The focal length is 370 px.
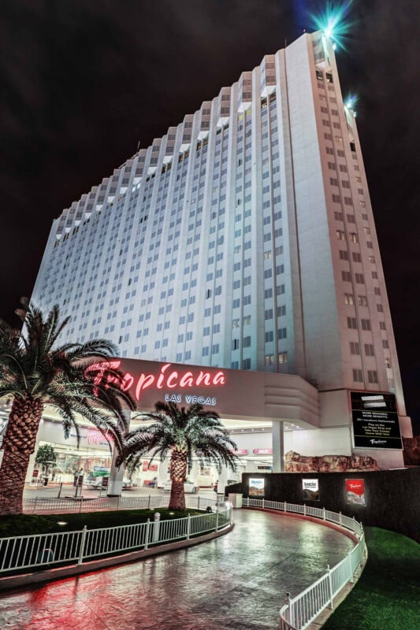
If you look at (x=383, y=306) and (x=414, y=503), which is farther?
(x=383, y=306)

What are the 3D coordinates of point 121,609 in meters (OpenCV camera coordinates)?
(-1.89, 6.32, 7.87)

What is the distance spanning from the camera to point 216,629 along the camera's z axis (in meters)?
7.11

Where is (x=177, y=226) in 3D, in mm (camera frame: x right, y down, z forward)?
(-6670, -18303, 75938)

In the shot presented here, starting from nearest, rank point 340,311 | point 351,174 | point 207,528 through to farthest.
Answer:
point 207,528, point 340,311, point 351,174

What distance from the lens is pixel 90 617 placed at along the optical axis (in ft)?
24.6

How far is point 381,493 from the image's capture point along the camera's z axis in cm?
2223

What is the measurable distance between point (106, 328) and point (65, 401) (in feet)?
210

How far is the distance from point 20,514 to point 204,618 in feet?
33.1

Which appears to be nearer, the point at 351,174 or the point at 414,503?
the point at 414,503

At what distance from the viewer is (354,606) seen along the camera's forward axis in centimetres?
859

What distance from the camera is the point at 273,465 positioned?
3978cm

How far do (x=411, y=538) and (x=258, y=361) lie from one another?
111ft

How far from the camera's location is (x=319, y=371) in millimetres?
46531

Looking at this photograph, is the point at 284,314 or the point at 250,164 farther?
the point at 250,164

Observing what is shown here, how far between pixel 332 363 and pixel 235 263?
24.1 m

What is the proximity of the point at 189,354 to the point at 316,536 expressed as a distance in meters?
42.8

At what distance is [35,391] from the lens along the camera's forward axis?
15805 millimetres

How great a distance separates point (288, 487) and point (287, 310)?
26.0 metres

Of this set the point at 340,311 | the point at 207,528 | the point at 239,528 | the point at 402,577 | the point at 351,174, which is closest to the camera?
the point at 402,577

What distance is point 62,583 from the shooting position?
31.4ft

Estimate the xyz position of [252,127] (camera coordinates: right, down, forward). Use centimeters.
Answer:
(816, -3606, 7056)

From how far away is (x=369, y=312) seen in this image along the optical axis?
163 feet
